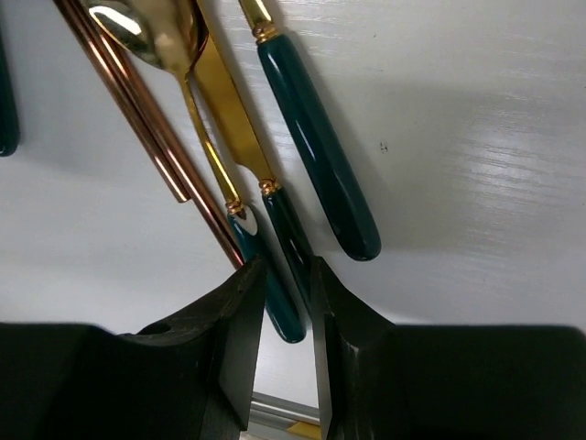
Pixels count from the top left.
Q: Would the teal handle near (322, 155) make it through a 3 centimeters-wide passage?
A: Yep.
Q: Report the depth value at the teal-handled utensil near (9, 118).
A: 15 centimeters.
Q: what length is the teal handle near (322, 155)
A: 8 centimeters.
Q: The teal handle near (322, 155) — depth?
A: 12 centimeters.
